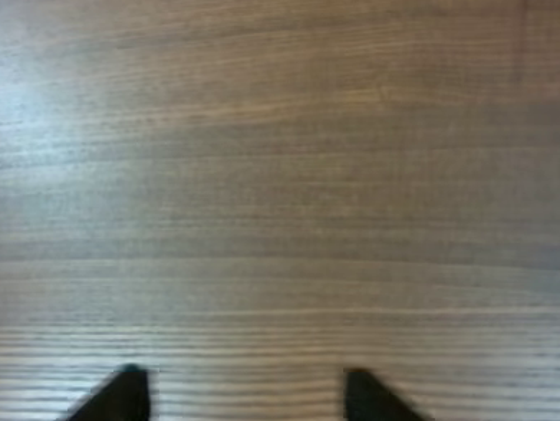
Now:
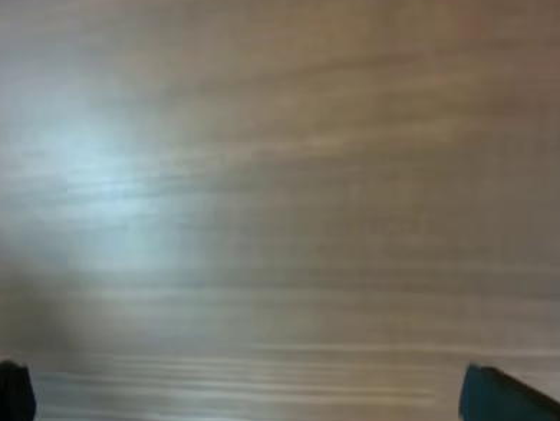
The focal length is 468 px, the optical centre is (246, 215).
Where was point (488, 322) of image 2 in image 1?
[408, 285]
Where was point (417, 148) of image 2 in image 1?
[347, 117]
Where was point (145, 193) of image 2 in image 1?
[67, 158]
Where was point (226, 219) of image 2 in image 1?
[154, 186]
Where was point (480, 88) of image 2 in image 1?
[409, 57]
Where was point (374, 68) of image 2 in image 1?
[306, 31]
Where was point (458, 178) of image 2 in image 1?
[386, 148]
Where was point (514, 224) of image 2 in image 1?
[435, 193]
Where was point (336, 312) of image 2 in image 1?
[268, 279]
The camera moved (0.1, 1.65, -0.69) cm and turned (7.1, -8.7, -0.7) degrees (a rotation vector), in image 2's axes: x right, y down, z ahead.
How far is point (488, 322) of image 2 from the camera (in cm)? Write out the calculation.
Match in image 1: (408, 285)
Lens distortion: small
Corrected for the turn = (408, 285) rotated by (-7.1, 8.7, 0.7) degrees = (497, 356)
Shift in y = 356 - 322 = 34 px
Pixels from centre = 356 - 215 = 141 px
Depth = (focal length × move down - pixels from centre × move ahead) / shift = (468 × 1.65 - 141 × (-0.69)) / 34 = (772.2 - (-97.29)) / 34 = 869.49 / 34 = 25.6 cm
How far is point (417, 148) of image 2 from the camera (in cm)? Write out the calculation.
Match in image 1: (347, 117)
Lens distortion: small
Corrected for the turn = (347, 117) rotated by (-7.1, 8.7, 0.7) degrees = (423, 175)
Shift in y = 175 - 148 = 27 px
Pixels from centre = 175 - 215 = -40 px
Depth = (focal length × move down - pixels from centre × move ahead) / shift = (468 × 1.65 - (-40) × (-0.69)) / 27 = (772.2 - 27.6) / 27 = 744.6 / 27 = 27.6 cm
